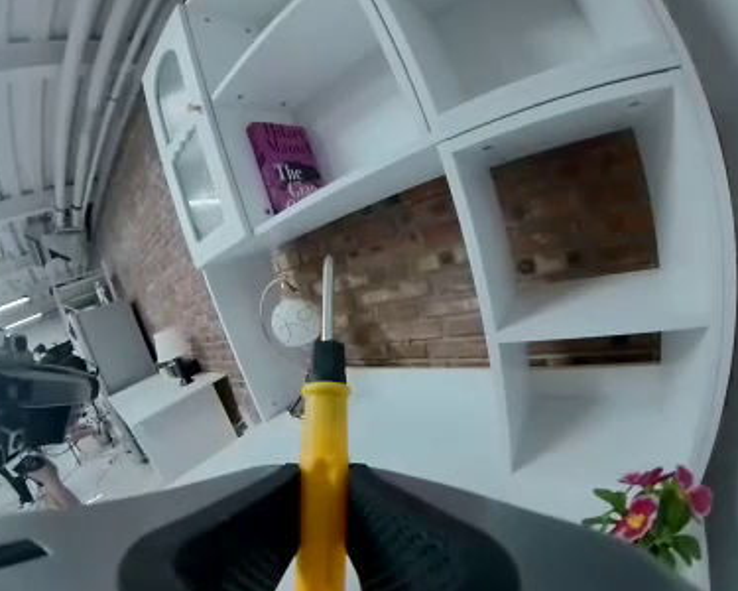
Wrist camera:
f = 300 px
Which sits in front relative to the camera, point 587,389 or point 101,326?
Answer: Point 587,389, it seems.
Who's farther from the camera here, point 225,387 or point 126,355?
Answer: I'd go with point 126,355.
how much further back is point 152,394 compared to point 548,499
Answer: By about 1.23 meters.
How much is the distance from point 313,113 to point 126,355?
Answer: Roughly 2.69 meters in a straight line.
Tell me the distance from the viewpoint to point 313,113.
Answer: I'd say 0.70 meters.
